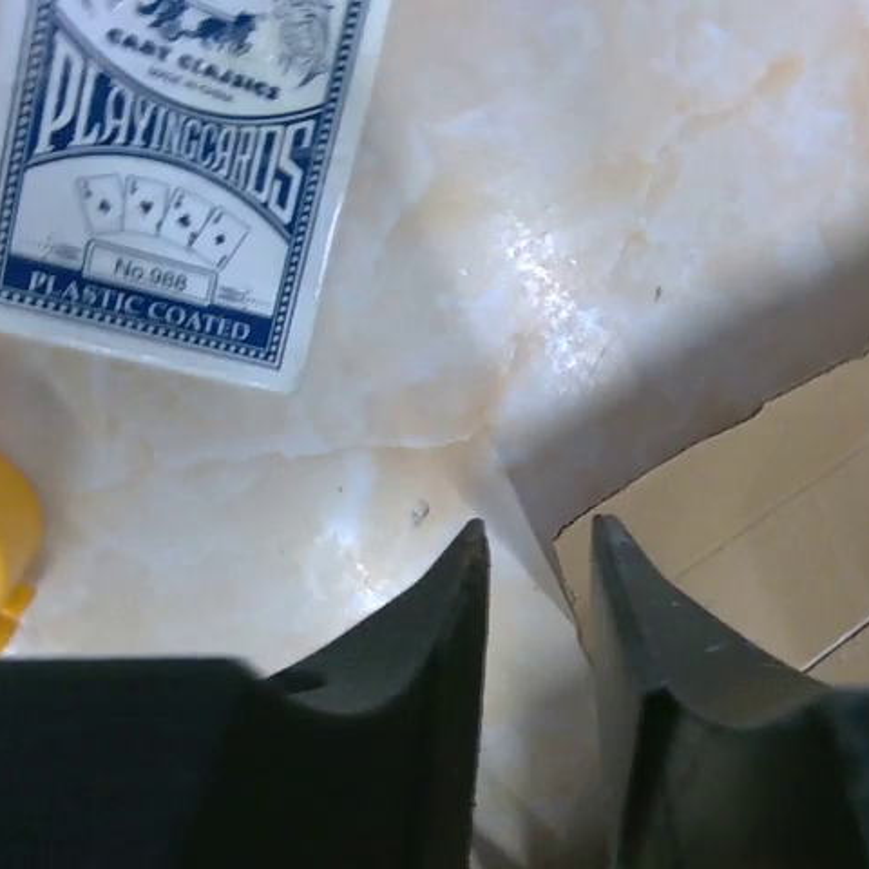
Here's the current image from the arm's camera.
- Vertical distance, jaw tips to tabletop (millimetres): 61
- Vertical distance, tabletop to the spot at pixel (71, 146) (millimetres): 19
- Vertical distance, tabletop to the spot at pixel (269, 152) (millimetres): 19
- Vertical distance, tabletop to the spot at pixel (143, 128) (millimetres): 19
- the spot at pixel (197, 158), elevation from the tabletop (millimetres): 19
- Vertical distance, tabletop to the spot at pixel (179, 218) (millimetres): 20
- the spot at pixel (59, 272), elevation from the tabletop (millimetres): 19
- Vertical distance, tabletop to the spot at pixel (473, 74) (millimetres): 0
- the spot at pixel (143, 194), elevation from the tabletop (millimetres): 19
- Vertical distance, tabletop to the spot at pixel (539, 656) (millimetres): 0
